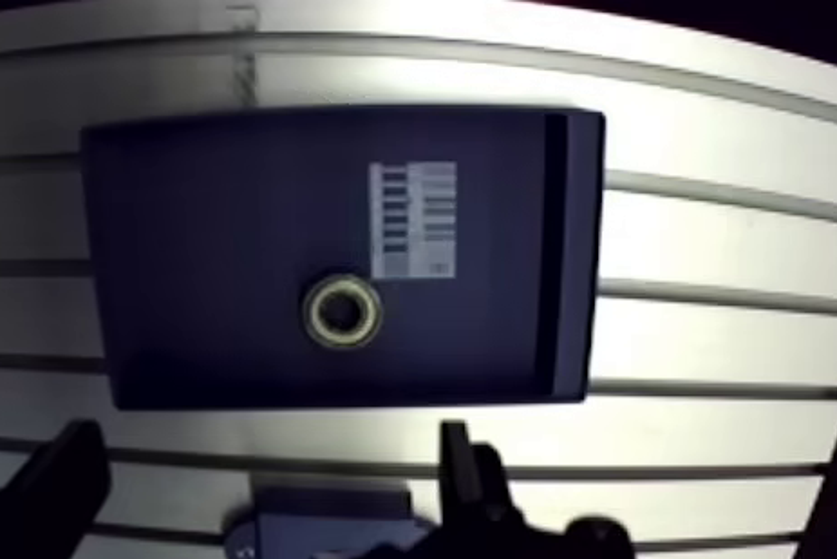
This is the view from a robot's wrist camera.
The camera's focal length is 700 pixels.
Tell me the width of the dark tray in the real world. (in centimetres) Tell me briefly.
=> Approximately 12.7 cm.
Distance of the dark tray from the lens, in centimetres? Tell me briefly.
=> Roughly 28.6 cm from the viewpoint.
